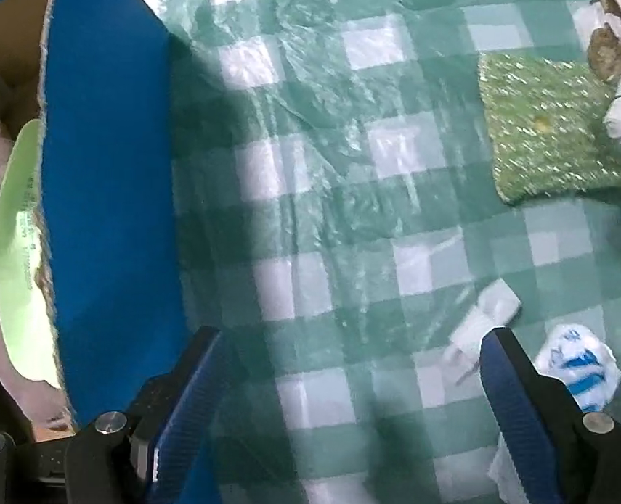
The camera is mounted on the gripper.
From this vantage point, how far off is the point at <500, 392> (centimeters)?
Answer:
Roughly 9.9 cm
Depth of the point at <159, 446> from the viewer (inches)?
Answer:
Roughly 3.0 in
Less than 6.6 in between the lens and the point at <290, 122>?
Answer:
No
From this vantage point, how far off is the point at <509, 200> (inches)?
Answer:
Roughly 8.1 in
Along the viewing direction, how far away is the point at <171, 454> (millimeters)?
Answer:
Roughly 80 mm
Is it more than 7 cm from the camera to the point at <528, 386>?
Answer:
Yes
